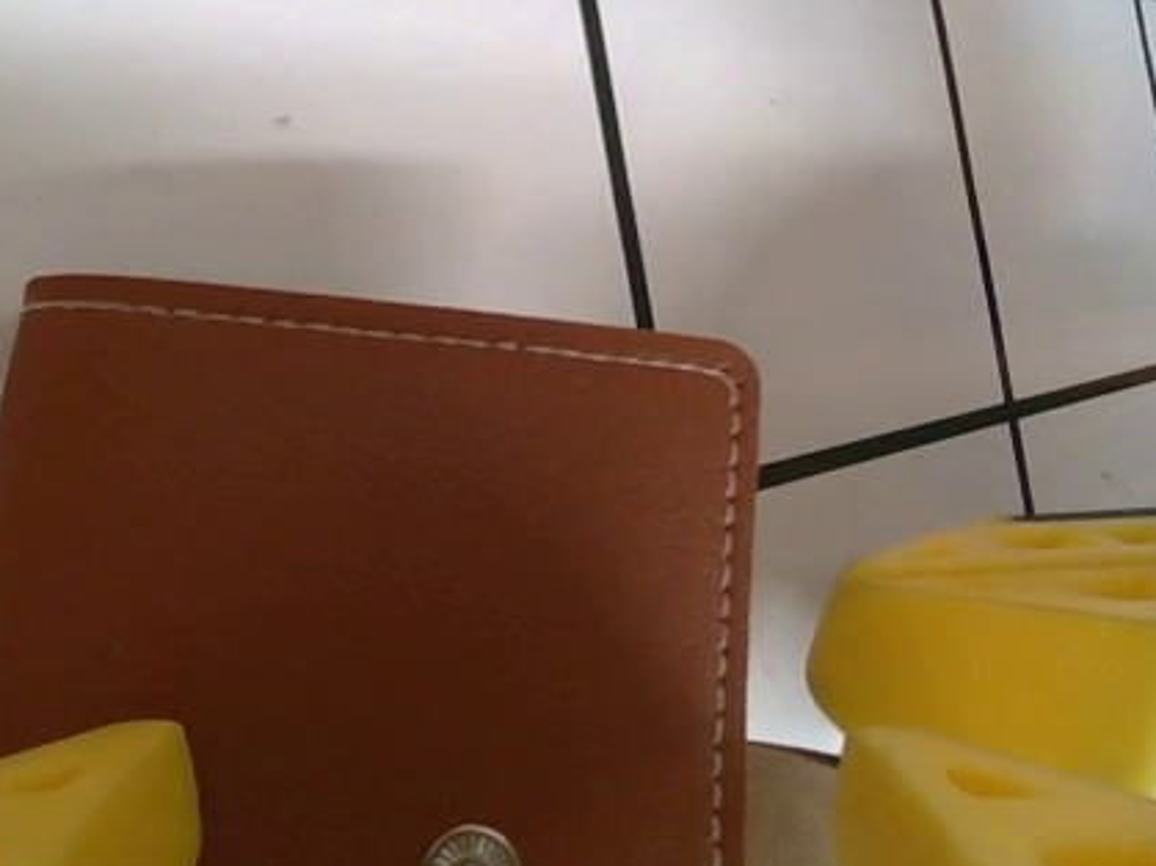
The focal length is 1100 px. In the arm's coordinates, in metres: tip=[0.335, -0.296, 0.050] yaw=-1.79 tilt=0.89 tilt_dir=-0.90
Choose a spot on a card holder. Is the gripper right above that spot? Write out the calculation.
Card holder: at (365, 594)
Where the gripper would land: (495, 771)
Gap right in the picture ≈ -0.010 m
Gap up in the picture ≈ 0.015 m
Picture right, in the arm's axes = (cos(yaw), sin(yaw)) = (cos(-1.79), sin(-1.79)) = (-0.217, -0.976)
Picture up, in the arm's axes = (-sin(yaw), cos(yaw)) = (0.976, -0.217)
Move = gap right * picture right + gap up * picture up = -0.010 * (-0.217, -0.976) + 0.015 * (0.976, -0.217) = (0.017, 0.007) m
Goal = tip + move = (0.335, -0.296) + (0.017, 0.007) = (0.352, -0.289) m
Distance to move = sqrt(0.017^2 + 0.007^2) = 0.018 m
Lined up (within 0.02 m)? 0.018 < 0.02, so yes
